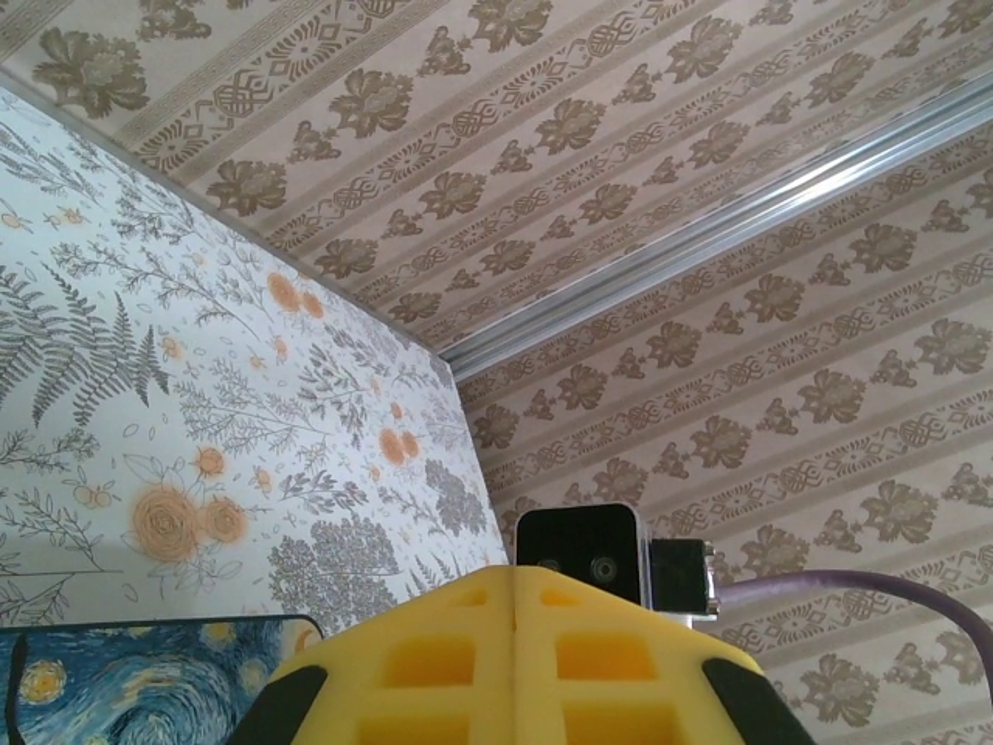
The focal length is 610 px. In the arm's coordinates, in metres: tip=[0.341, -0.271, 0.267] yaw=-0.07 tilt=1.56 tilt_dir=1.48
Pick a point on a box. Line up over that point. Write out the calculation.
Box: pixel (141, 683)
Where the gripper would land: left of the picture
Error right in the picture ≈ 0.039 m
Error up in the picture ≈ 0.071 m
Picture right, in the arm's axes = (cos(yaw), sin(yaw)) = (cos(-0.07), sin(-0.07)) = (0.998, -0.070)
Picture up, in the arm's axes = (-sin(yaw), cos(yaw)) = (0.070, 0.998)
Move = error right × picture right + error up × picture up = 0.039 × (0.998, -0.070) + 0.071 × (0.070, 0.998) = (0.044, 0.068) m
Goal = tip + move = (0.341, -0.271) + (0.044, 0.068) = (0.385, -0.203) m
Length of the move = √(0.044² + 0.068²) = 0.081 m
Lined up before the move (within 0.02 m)? 0.081 ≥ 0.02, so no
